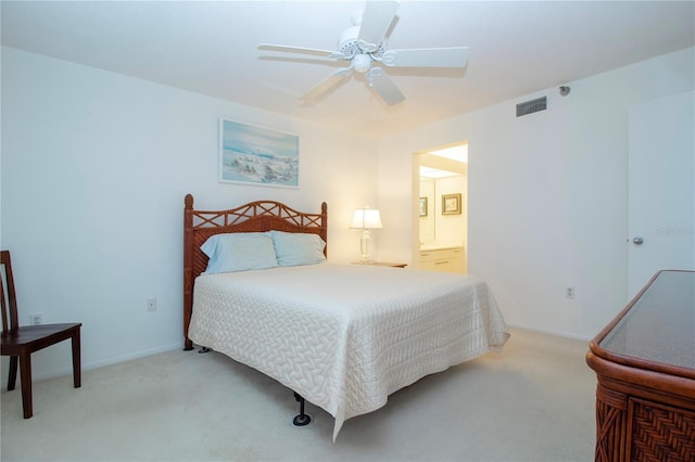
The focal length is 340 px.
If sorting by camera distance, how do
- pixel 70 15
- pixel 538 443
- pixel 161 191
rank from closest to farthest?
pixel 538 443, pixel 70 15, pixel 161 191

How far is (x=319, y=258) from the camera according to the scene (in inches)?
144

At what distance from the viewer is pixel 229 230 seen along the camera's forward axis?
11.0 feet

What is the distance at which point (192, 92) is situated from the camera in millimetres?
3236

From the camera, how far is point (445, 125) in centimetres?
418

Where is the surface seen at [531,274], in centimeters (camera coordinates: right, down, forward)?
(190, 45, 349)

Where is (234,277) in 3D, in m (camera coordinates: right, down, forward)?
(-0.91, 0.37, 2.73)

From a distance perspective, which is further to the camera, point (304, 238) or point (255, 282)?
point (304, 238)

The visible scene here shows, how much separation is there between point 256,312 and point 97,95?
7.35 ft

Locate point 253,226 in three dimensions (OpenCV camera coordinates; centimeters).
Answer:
(-99, -5, 355)

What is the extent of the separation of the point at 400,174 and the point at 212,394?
355cm

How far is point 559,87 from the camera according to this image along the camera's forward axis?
3.21 metres

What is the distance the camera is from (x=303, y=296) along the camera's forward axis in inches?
78.7

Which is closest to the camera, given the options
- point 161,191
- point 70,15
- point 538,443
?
point 538,443

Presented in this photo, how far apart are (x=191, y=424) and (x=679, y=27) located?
3.95 metres

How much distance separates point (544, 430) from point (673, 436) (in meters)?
1.60

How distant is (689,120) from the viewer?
2.48m

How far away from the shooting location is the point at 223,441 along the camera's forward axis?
1.74 m

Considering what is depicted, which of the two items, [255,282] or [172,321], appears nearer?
[255,282]

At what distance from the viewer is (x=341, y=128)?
4441mm

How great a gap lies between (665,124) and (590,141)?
552mm

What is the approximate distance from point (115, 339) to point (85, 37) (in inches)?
90.2

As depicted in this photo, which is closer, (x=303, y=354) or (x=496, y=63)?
(x=303, y=354)
